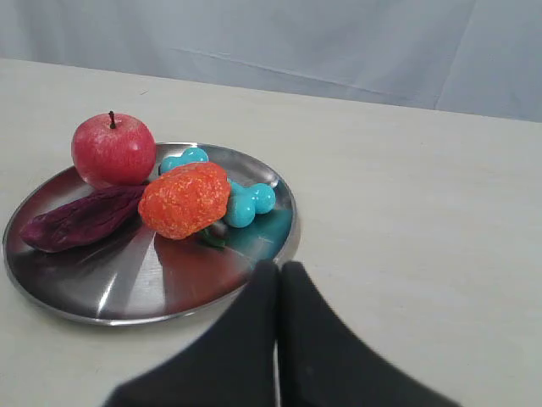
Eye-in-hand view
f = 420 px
Depth reading at pixel (535,277)? (in cm) Round it. Digits only.

36

Calculate the distance from pixel (339,45) to pixel (223,182). (in cm) Round it. Digits only.

73

Does pixel (245,181) lie beyond 19 centimetres of the camera? True or false?

true

For this image, is pixel (223,182) less than 60 centimetres away from the camera? True or false?

true

Tell me how far into the scene pixel (76,237) sits, measured from the camera. (in cm) Round it. Digits only.

37

